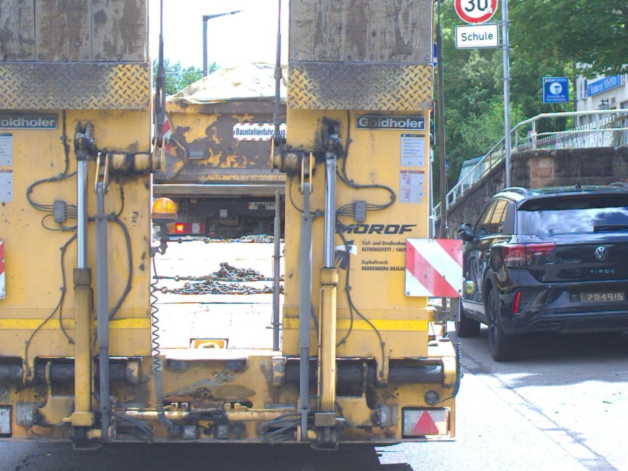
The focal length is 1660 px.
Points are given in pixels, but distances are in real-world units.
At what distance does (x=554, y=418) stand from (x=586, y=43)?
14.9 metres

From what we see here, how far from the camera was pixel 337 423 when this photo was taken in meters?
8.13

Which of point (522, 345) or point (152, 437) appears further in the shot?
point (522, 345)

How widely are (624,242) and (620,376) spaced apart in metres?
1.21

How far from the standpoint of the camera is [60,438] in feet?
27.7

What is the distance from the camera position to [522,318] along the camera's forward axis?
14.3 meters

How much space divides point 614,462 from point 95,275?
11.1 ft

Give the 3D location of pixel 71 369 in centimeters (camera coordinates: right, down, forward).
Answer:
(-122, 67, 835)

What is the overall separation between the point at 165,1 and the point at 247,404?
210 centimetres

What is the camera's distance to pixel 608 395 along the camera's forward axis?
41.2 ft

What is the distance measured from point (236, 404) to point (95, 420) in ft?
2.60

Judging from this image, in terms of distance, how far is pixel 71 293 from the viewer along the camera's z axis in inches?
325

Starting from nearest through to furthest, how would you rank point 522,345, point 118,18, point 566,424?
point 118,18 → point 566,424 → point 522,345

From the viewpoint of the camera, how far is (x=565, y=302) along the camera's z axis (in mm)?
14464

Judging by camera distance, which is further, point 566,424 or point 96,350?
point 566,424

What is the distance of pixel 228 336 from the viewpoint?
8.86 m

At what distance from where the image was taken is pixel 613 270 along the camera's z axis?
14.6 m

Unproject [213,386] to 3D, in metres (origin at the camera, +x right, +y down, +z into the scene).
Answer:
(-0.52, 0.77, 8.52)

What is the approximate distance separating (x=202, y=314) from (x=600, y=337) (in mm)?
5911

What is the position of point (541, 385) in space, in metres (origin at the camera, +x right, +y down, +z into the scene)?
(1.83, 1.20, 13.42)

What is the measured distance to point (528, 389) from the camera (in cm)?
1320

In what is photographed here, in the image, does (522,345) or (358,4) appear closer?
(358,4)

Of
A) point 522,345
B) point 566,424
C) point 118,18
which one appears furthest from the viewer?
point 522,345
